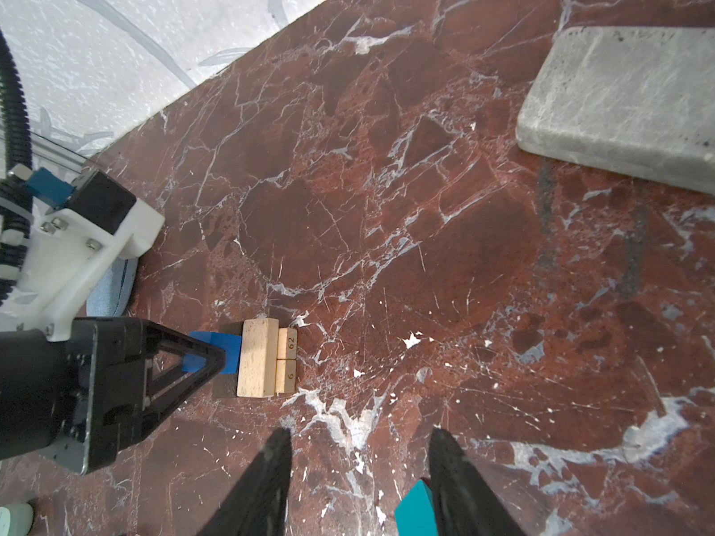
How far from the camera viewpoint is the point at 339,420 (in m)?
0.23

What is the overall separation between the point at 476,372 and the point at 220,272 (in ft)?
0.93

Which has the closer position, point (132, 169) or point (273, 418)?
point (273, 418)

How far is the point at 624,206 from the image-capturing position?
0.602 ft

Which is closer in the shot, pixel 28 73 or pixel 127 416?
pixel 127 416

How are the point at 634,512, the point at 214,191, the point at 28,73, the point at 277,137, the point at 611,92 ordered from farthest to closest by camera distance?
the point at 28,73 > the point at 214,191 > the point at 277,137 > the point at 611,92 > the point at 634,512

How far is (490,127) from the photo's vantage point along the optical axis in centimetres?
23.6

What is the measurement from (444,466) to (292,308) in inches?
8.81

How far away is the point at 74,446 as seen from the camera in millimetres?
144

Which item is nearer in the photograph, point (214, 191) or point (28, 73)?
point (214, 191)

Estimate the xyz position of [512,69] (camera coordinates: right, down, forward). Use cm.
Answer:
(12.2, -14.6, 23.9)

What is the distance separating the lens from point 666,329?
0.530ft

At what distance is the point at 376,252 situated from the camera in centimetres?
25.6

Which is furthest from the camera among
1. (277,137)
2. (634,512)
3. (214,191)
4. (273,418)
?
(214,191)

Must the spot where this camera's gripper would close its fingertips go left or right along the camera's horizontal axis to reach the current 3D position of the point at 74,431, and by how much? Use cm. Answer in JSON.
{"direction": "left", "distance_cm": 13.7}

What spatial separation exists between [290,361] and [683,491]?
0.24 m

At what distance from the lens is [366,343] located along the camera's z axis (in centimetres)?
23.9

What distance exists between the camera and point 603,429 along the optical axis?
0.16 m

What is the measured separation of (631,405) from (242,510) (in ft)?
0.65

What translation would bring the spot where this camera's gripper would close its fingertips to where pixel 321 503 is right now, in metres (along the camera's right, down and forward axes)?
(-0.026, 0.113, 0.130)

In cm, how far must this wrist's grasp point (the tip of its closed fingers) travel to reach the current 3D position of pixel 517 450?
13.7

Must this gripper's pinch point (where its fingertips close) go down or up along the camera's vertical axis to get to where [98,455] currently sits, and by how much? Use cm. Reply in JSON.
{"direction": "down", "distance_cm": 3.3}

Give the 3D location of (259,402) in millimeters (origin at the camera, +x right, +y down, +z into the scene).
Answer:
(-89, 115, 275)

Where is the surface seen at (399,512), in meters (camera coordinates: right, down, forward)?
(0.027, 0.150, 0.196)

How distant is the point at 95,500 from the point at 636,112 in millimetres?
596

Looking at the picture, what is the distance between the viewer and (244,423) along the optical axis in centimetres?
27.6

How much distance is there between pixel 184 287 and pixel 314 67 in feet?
0.96
